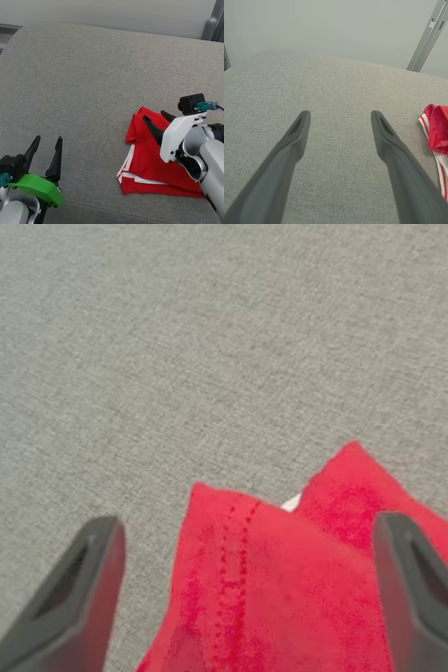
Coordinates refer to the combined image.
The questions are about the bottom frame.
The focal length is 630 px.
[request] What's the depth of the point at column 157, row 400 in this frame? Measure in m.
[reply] It's about 0.246 meters away.
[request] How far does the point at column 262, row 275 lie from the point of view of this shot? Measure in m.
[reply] 0.266 meters.
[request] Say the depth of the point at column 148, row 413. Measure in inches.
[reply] It's 9.6 inches away.
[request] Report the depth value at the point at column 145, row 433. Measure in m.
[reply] Around 0.239 meters.
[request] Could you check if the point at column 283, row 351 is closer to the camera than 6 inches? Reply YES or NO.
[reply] NO
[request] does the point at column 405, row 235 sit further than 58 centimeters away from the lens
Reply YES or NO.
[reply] NO
